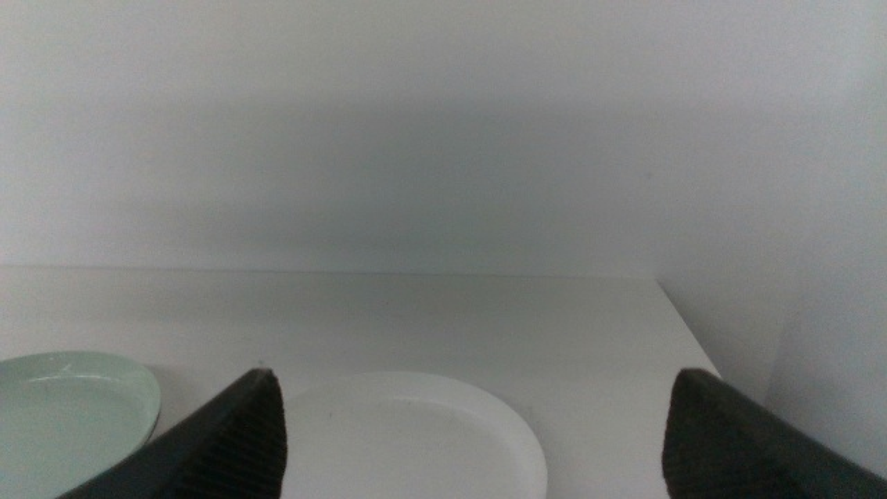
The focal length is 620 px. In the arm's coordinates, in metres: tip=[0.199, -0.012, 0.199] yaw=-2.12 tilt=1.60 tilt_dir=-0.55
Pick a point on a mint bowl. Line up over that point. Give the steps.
Mint bowl: pixel (69, 409)
Going straight down, the gripper lands: below the picture
Offset right in the picture ≈ -0.268 m
Offset up in the picture ≈ 0.277 m
Picture right, in the arm's axes = (cos(yaw), sin(yaw)) = (cos(-2.12), sin(-2.12)) = (-0.522, -0.853)
Picture up, in the arm's axes = (-sin(yaw), cos(yaw)) = (0.853, -0.522)
Move = offset right * picture right + offset up * picture up = -0.268 * (-0.522, -0.853) + 0.277 * (0.853, -0.522) = (0.376, 0.084) m
Target = tip + move = (0.199, -0.012) + (0.376, 0.084) = (0.575, 0.072) m
Distance to move = sqrt(0.376^2 + 0.084^2) = 0.385 m
Lined up before moving (within 0.02 m)? 0.385 >= 0.02, so no
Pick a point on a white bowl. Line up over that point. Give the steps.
White bowl: pixel (404, 437)
Going straight down, the gripper lands: below the picture
Offset right in the picture ≈ -0.032 m
Offset up in the picture ≈ 0.257 m
Picture right, in the arm's axes = (cos(yaw), sin(yaw)) = (cos(-2.12), sin(-2.12)) = (-0.522, -0.853)
Picture up, in the arm's axes = (-sin(yaw), cos(yaw)) = (0.853, -0.522)
Move = offset right * picture right + offset up * picture up = -0.032 * (-0.522, -0.853) + 0.257 * (0.853, -0.522) = (0.236, -0.107) m
Target = tip + move = (0.199, -0.012) + (0.236, -0.107) = (0.435, -0.119) m
Distance to move = sqrt(0.236^2 + (-0.107)^2) = 0.259 m
Lined up before moving (within 0.02 m)? 0.259 >= 0.02, so no
